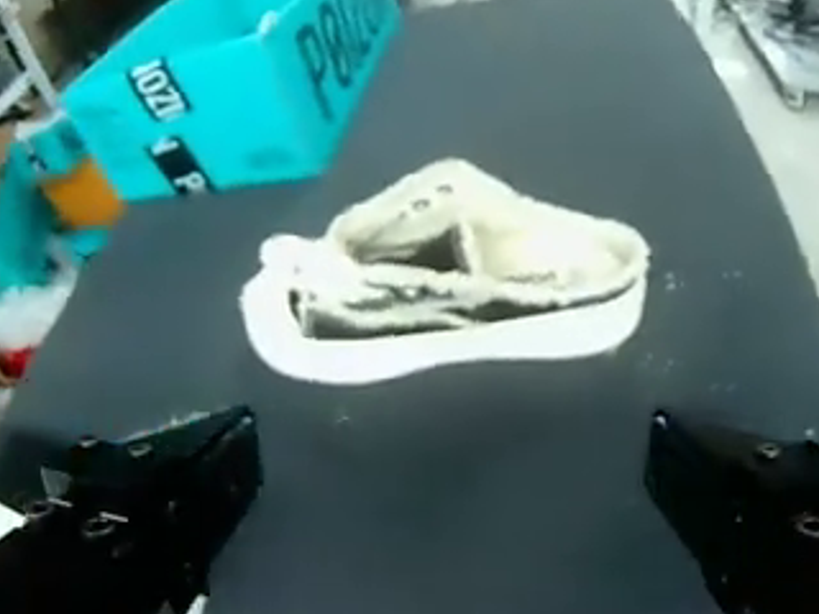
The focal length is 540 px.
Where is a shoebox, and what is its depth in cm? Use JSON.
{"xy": [239, 85], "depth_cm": 44.6}
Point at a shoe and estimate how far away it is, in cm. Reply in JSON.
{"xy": [336, 298], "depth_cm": 31.0}
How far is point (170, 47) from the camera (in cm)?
64.7
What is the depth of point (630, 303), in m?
0.310
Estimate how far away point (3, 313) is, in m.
1.257
